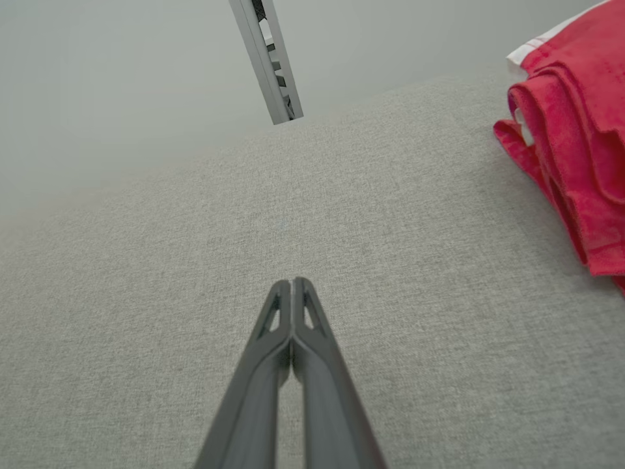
Depth reading at the spot at x=507, y=23?
A. 59.1 centimeters B. 28.1 centimeters
A
Looking at this photo, is the spot at x=153, y=17 or the spot at x=574, y=56 farther from where the picture was taken?
A. the spot at x=574, y=56 B. the spot at x=153, y=17
B
Can you tell me whether the spot at x=344, y=225 or the spot at x=86, y=170 is closer to the camera?
A. the spot at x=86, y=170 B. the spot at x=344, y=225
B
What distance separates the spot at x=511, y=314 from the spot at x=153, y=17?
A. 15.9 centimeters B. 42.7 centimeters C. 69.8 centimeters D. 26.1 centimeters
C
Say whether the spot at x=511, y=314 is located less than 31 centimeters from the camera that shot this.
A. No B. Yes
B
Determine whether the spot at x=207, y=99 is located at a distance greater than 50 centimeters from the camera.
A. No B. Yes
B
